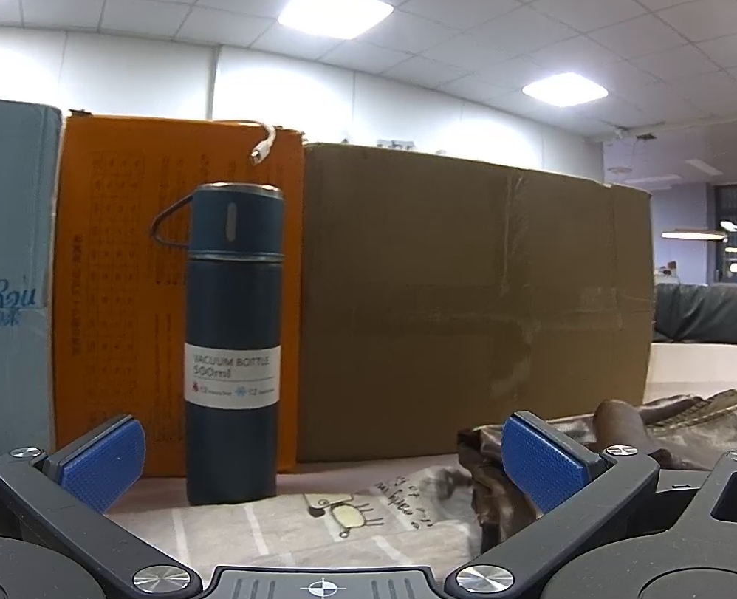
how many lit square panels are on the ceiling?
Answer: there are two lit ceiling panels.
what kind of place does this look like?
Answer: an indoor office or lab
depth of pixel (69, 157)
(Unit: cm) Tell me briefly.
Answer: Roughly 36.2 cm from the viewpoint.
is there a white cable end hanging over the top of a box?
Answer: yes, there is
